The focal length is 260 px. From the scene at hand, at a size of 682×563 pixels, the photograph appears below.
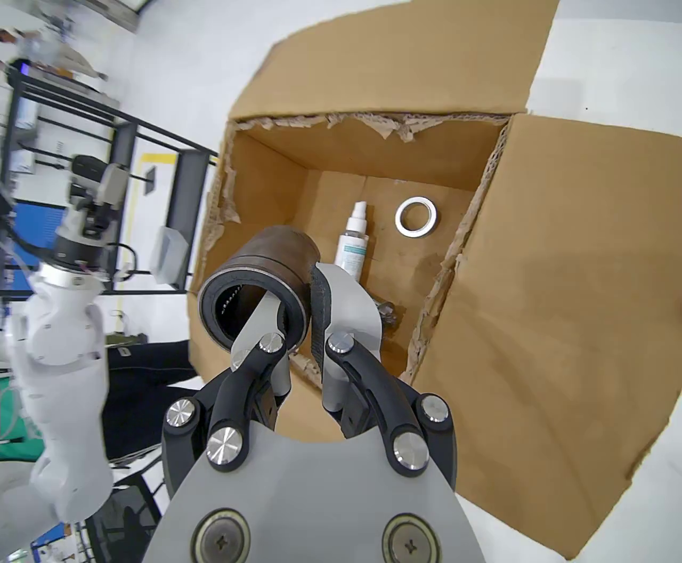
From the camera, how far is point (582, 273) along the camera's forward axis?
0.122m

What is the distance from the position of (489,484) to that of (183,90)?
2.977 meters

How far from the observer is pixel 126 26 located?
305.1cm

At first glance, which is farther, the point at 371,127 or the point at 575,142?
the point at 371,127

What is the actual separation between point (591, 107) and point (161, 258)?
1615mm

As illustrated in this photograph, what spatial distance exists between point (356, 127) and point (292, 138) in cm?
10.3

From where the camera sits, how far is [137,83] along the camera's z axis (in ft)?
9.213

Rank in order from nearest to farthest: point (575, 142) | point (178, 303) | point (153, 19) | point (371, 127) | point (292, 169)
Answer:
point (575, 142) → point (371, 127) → point (292, 169) → point (178, 303) → point (153, 19)

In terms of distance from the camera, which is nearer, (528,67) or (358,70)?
(528,67)

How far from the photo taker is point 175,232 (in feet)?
4.258

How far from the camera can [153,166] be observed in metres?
2.425

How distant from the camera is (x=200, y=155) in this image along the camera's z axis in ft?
4.162

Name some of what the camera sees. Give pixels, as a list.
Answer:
- dark cylinder [266,267]

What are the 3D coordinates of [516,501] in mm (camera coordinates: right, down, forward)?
(107, 129, 132)

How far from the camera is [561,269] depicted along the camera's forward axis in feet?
0.417

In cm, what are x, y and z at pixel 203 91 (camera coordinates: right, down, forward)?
(-99.7, -144.4, 194.2)

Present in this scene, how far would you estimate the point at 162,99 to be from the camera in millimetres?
2372

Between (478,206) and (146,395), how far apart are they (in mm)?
993
